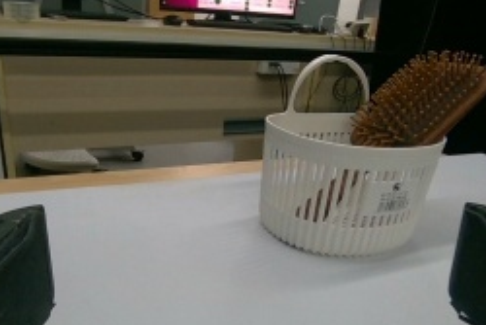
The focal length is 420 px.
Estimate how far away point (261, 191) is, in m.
0.397
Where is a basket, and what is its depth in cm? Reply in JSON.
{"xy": [343, 189], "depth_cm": 33.4}
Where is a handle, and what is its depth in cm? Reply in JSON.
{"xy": [325, 59], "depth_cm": 39.3}
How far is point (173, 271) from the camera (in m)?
0.329
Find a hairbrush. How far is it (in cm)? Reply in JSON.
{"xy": [426, 98], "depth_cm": 37.6}
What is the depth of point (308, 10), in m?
2.769
